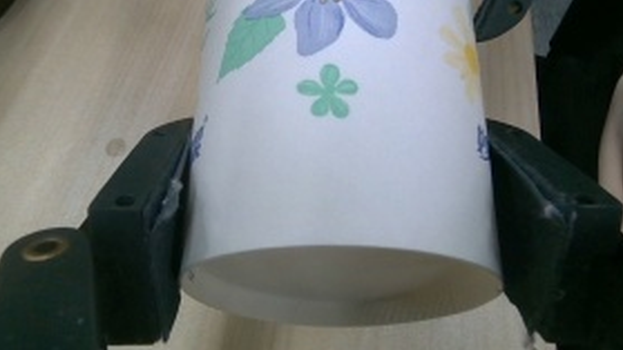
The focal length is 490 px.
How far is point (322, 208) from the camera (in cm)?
6.2
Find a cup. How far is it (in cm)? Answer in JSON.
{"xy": [342, 224], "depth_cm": 6.1}
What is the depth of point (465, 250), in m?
0.066
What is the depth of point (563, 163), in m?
0.075
